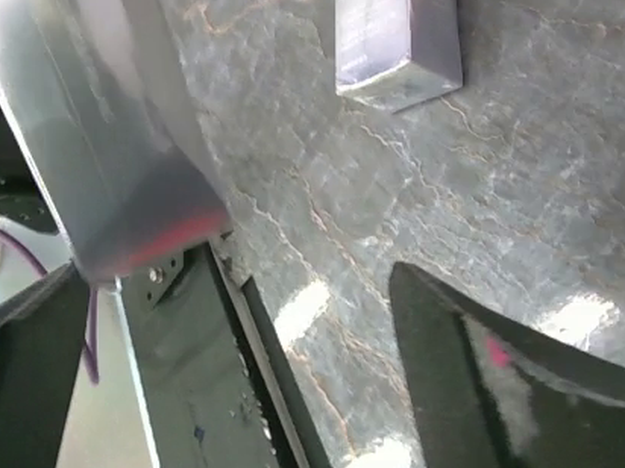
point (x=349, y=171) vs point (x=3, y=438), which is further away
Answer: Point (x=349, y=171)
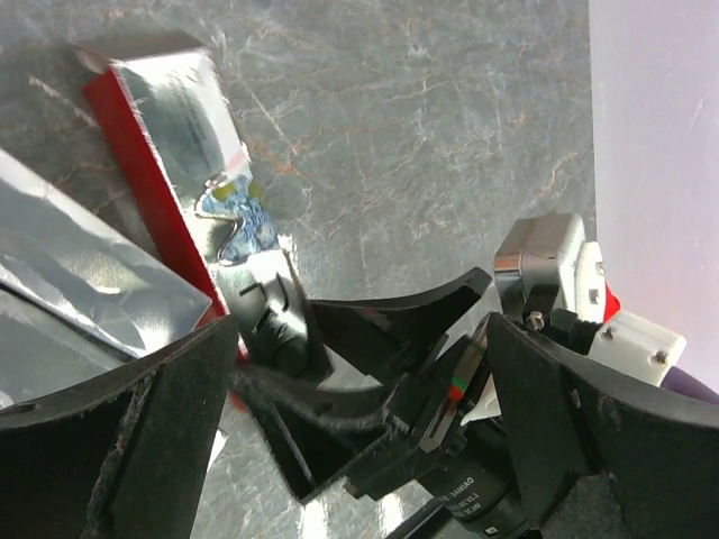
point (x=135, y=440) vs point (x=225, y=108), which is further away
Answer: Point (x=225, y=108)
